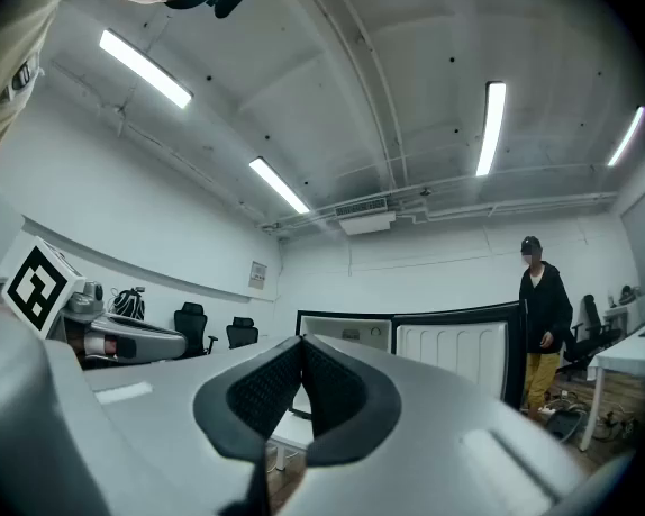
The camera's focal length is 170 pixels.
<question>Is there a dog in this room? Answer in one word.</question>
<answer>No</answer>
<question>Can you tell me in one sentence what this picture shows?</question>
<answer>A wide-angle view past a robot gripper shows a white-walled room with office chairs, an open white appliance with black edges, and a person standing on the right.</answer>
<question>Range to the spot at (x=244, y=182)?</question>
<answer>Close to 2.75 m.</answer>
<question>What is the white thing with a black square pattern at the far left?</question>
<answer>It is a white cube with a black-and-white marker printed on it.</answer>
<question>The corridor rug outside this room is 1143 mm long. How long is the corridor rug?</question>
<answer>The corridor rug is 1143 mm long.</answer>
